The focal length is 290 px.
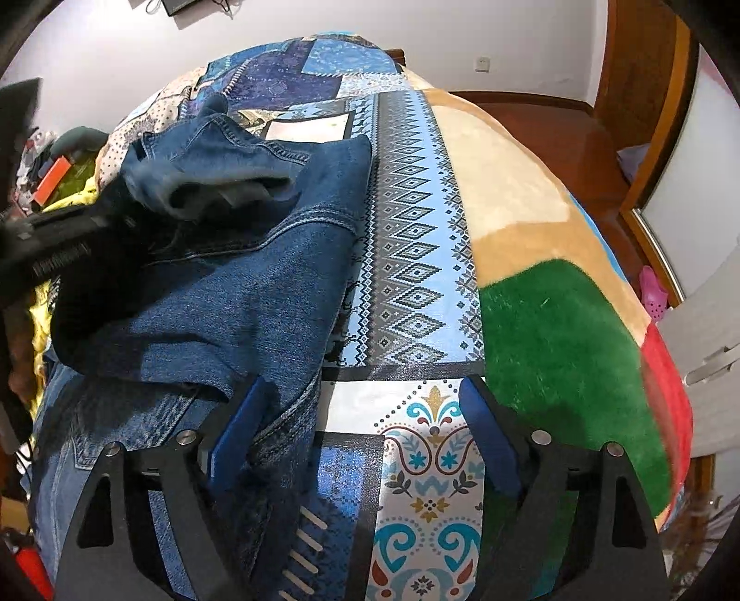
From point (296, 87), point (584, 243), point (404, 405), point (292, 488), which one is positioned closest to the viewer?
point (292, 488)

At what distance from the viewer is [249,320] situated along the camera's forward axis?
0.392 feet

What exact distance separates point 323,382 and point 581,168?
1.422 metres

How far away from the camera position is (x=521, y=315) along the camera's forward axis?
0.400 ft

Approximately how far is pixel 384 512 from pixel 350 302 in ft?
0.332

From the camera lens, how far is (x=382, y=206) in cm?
17.5

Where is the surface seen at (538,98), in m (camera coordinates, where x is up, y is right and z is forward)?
(1.290, 1.108, 1.156)

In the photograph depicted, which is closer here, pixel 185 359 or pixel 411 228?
pixel 185 359

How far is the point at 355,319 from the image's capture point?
0.140 meters

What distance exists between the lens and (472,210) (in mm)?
157

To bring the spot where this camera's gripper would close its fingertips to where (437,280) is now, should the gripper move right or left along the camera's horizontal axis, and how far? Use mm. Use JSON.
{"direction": "right", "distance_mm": 37}

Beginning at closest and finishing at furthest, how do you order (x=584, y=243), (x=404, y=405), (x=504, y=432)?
(x=504, y=432), (x=404, y=405), (x=584, y=243)

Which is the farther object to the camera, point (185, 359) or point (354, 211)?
point (354, 211)

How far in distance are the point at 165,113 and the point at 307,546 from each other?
77.4 centimetres

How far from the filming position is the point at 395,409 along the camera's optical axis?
114 mm

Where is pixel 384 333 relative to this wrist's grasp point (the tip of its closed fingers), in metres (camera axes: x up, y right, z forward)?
(0.024, 0.010, 0.003)

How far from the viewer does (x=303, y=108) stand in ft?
0.929

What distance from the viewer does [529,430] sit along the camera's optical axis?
7.0cm

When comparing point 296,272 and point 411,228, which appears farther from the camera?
point 411,228

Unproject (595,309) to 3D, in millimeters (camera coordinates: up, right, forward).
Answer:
(-2, 129, 117)

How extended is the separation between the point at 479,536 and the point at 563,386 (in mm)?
74

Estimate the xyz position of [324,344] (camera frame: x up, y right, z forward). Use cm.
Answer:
(-1.7, -1.6, 12.7)

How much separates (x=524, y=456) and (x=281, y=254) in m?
0.131

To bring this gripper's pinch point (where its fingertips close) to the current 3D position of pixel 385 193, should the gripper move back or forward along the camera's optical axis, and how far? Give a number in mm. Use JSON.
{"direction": "forward", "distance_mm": 52}

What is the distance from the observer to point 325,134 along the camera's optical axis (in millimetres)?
244

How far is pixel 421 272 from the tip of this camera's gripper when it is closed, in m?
0.063

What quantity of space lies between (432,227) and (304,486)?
5.79 inches
